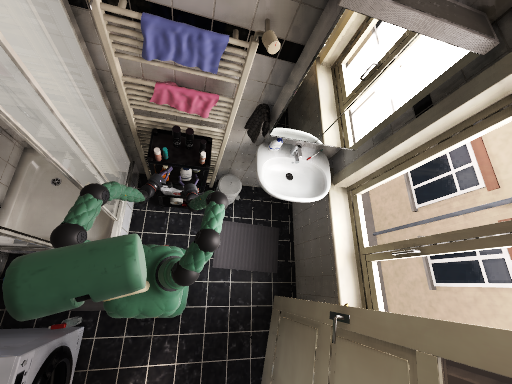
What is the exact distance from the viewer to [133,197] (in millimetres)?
1208

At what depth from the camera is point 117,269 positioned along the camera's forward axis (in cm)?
43.5

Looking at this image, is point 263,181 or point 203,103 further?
point 263,181

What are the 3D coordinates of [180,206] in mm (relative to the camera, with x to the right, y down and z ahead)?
(-686, 132, 2203)

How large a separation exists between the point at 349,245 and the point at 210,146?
1185 millimetres

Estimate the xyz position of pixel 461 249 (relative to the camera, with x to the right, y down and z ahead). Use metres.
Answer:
(0.910, 0.255, 1.073)

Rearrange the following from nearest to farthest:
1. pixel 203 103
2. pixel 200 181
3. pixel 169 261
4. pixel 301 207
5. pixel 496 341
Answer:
pixel 496 341 < pixel 169 261 < pixel 203 103 < pixel 200 181 < pixel 301 207

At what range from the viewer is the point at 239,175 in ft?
7.593

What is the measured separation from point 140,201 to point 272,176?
88.8 cm

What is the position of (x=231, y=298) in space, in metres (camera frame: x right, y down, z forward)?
(-0.216, 0.939, 2.137)

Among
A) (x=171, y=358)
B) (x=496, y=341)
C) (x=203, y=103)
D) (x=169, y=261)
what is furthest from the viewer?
(x=171, y=358)

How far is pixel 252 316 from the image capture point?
2135 mm

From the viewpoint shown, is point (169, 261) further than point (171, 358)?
No

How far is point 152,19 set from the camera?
852 millimetres

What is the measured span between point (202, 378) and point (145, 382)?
41.3cm

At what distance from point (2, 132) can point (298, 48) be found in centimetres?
199.6

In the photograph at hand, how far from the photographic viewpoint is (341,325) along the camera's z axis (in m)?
1.252

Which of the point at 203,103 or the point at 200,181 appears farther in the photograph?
the point at 200,181

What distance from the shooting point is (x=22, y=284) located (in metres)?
0.390

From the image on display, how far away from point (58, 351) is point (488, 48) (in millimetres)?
2415

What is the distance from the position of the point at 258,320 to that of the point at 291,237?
2.714ft

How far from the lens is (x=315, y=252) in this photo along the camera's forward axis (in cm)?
205.6

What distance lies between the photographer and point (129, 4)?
895 mm
